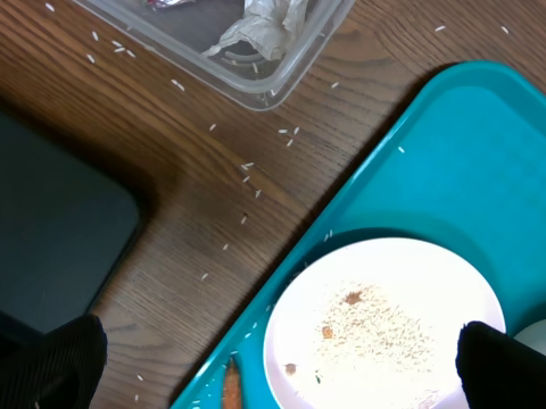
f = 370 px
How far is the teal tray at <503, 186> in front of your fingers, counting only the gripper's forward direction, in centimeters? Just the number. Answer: 18.6
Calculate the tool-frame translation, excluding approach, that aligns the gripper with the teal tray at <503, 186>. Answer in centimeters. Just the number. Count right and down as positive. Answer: +16.7, +3.8
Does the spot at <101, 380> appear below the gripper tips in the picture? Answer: yes
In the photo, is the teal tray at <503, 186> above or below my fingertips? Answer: above
